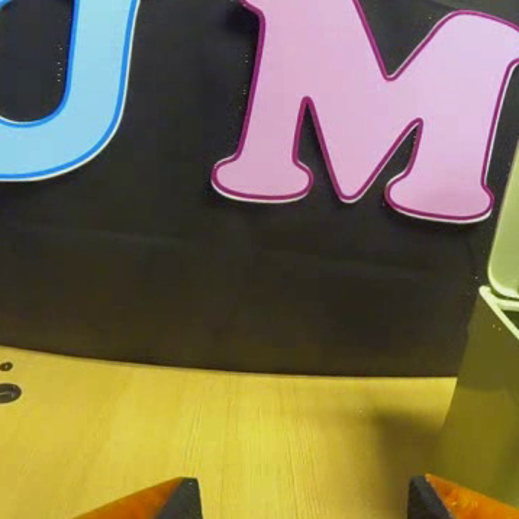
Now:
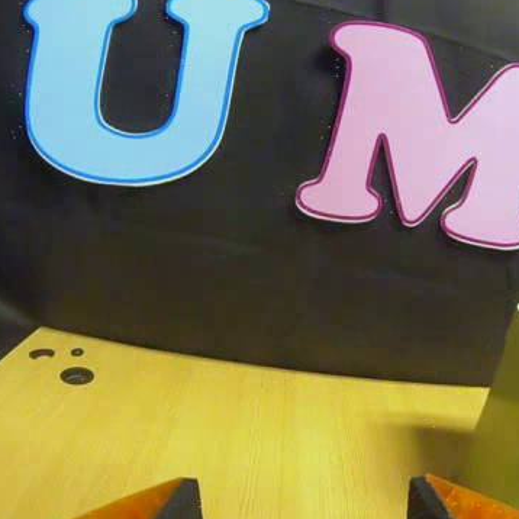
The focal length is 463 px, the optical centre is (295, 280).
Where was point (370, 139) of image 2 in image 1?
[293, 105]
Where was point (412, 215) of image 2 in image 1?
[350, 189]
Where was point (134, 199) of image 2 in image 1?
[39, 196]
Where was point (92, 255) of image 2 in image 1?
[3, 261]
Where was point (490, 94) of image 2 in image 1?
[432, 46]
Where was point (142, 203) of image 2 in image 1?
[49, 200]
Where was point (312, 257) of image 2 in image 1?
[240, 245]
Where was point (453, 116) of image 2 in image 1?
[389, 73]
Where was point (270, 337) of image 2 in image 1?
[206, 337]
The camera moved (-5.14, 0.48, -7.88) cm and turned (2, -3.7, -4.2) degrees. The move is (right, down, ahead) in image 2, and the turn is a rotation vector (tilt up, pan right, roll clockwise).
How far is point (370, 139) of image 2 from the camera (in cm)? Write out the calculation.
Same point in image 1: (293, 105)
Lens distortion: too large to triangulate
Depth by eye ≈ 55.7 cm
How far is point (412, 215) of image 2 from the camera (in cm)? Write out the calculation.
Same point in image 1: (350, 189)
Lens distortion: too large to triangulate
Depth by eye ≈ 60.2 cm
